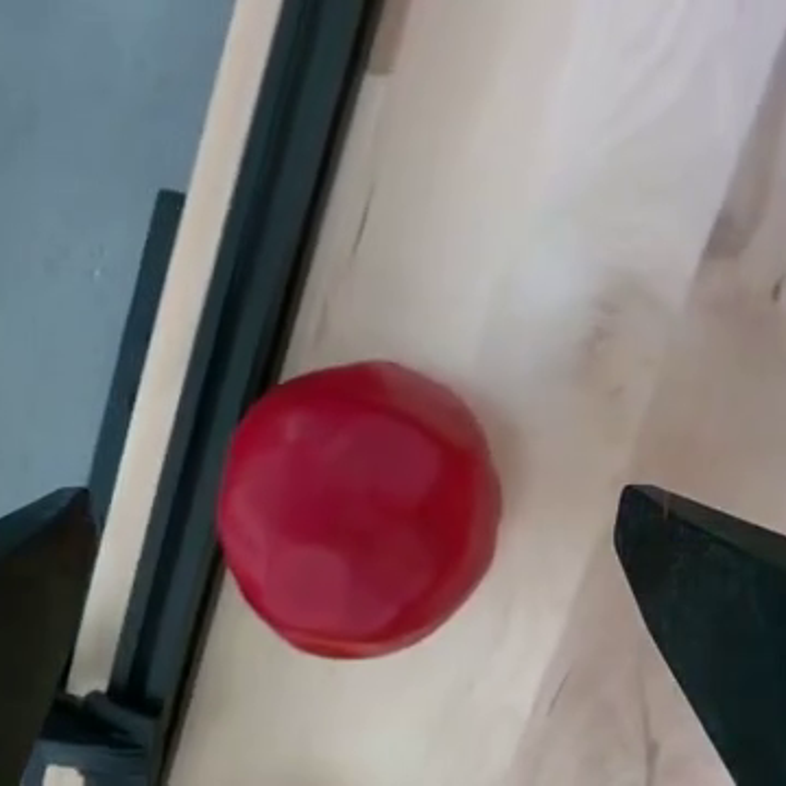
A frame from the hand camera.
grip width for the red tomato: 6.0 centimeters
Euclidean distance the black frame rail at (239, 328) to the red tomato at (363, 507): 7.0 centimeters
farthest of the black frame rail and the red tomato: the black frame rail
